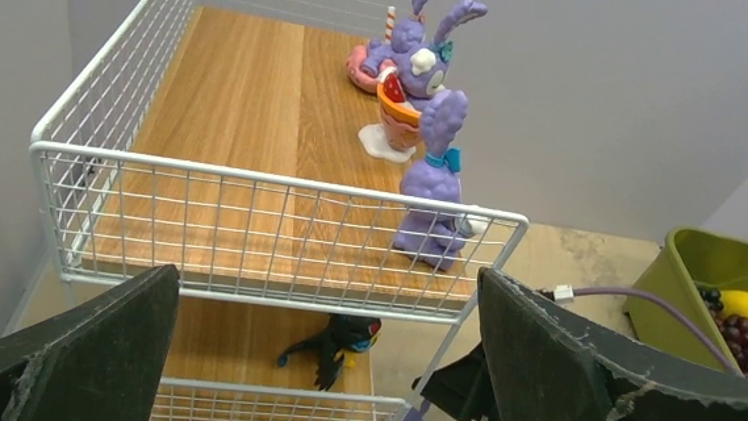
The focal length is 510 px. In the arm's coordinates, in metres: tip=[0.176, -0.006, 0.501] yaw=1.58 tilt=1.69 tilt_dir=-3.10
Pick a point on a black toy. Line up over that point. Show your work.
Black toy: at (347, 333)
Going straight down, the gripper lands at: (282, 407)
Error right in the picture ≈ 0.055 m
Error up in the picture ≈ 0.120 m
Picture right, in the arm's axes = (cos(yaw), sin(yaw)) = (cos(1.58), sin(1.58)) = (-0.009, 1.000)
Picture up, in the arm's axes = (-sin(yaw), cos(yaw)) = (-1.000, -0.009)
Move = error right × picture right + error up × picture up = 0.055 × (-0.009, 1.000) + 0.120 × (-1.000, -0.009) = (-0.120, 0.054) m
Goal = tip + move = (0.176, -0.006) + (-0.120, 0.054) = (0.056, 0.048) m
Length of the move = √((-0.120)² + 0.054²) = 0.132 m
Lined up already (within 0.02 m)? 0.132 ≥ 0.02, so no
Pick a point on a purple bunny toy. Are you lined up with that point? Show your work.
Purple bunny toy: at (420, 61)
Going straight down, the gripper lands at: (282, 407)
Error right in the picture ≈ 0.050 m
Error up in the picture ≈ 0.171 m
Picture right, in the arm's axes = (cos(yaw), sin(yaw)) = (cos(1.58), sin(1.58)) = (-0.009, 1.000)
Picture up, in the arm's axes = (-sin(yaw), cos(yaw)) = (-1.000, -0.009)
Move = error right × picture right + error up × picture up = 0.050 × (-0.009, 1.000) + 0.171 × (-1.000, -0.009) = (-0.171, 0.048) m
Goal = tip + move = (0.176, -0.006) + (-0.171, 0.048) = (0.005, 0.042) m
Length of the move = √((-0.171)² + 0.048²) = 0.178 m
Lined up (within 0.02 m)? 0.178 ≥ 0.02, so no
